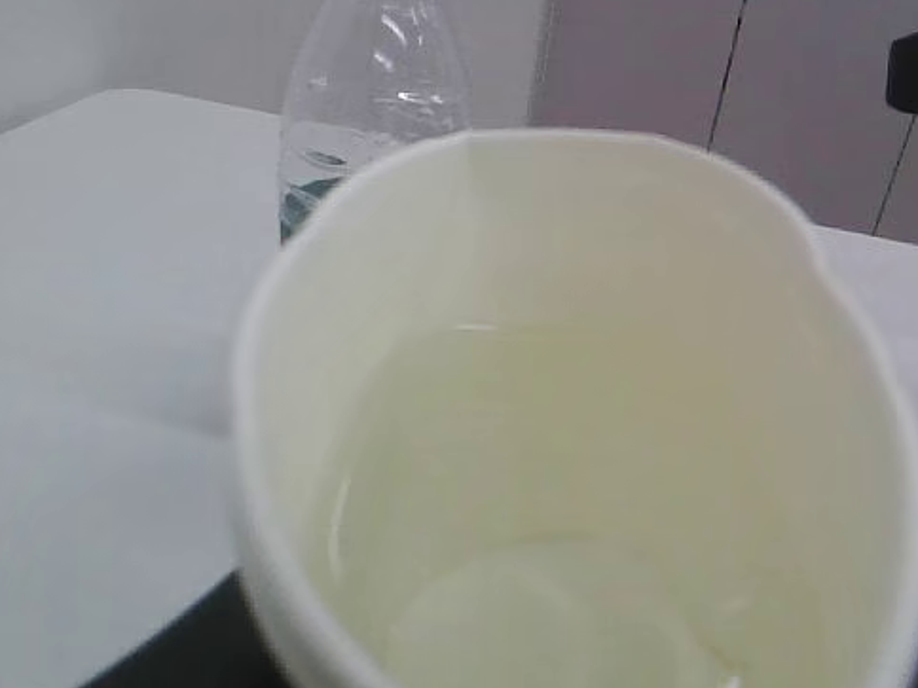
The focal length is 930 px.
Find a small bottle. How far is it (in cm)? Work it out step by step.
Pixel: (378, 78)
Endpoints: (296, 63), (459, 63)
Size in pixels = 459 - 296 = 163 px
Physical size ≈ 4.7 cm
Depth = focal length * physical size / size in pixels = 930 * 4.7 / 163 = 26.8 cm
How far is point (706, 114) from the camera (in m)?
1.943
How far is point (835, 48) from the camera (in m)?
1.828
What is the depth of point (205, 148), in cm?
52.6
